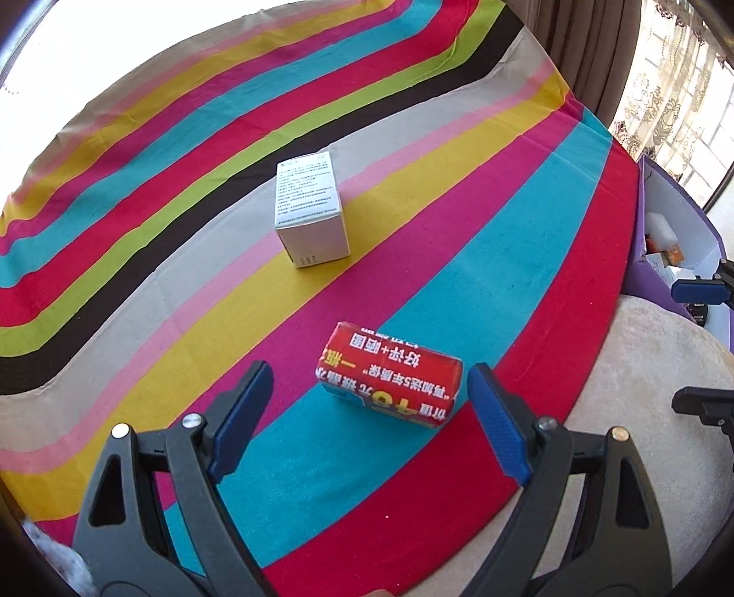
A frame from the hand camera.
(1) What's the distance from my viewpoint to the red carton at (390,374) in cm? Round it. Reply in plain English.
Solution: Relative to the camera, the red carton at (390,374) sits at a depth of 11 centimeters.
(2) Check whether point (383,405) lies at a greater depth than point (135,217).
Solution: nope
(3) depth of point (608,303)
I need it in cm. Round it. Reply in plain English.
Solution: Measured from the camera, point (608,303) is 16 centimeters away.
(4) What's the depth of point (495,144) in this frame in cm? Round it. Reply in plain English.
Solution: Point (495,144) lies at roughly 25 centimeters from the camera.
(5) Could you estimate how far point (318,302) is from the camera in cm? Round it. Reply in plain English.
Solution: From the viewpoint of this photo, point (318,302) is 17 centimeters away.
(6) please estimate depth for point (286,157)
I need it in cm. Round it. Reply in plain English.
Solution: The distance from the camera to point (286,157) is 25 centimeters.
(7) depth from camera for point (460,514)
I need it in cm. Round it. Reply in plain English.
Solution: Point (460,514) is at a depth of 11 centimeters.
(8) How far from point (460,514) is the red carton at (390,374) in cm? Round it. Reply in plain English.
Solution: In the real scene, the red carton at (390,374) and point (460,514) are separated by 9 centimeters, point to point.
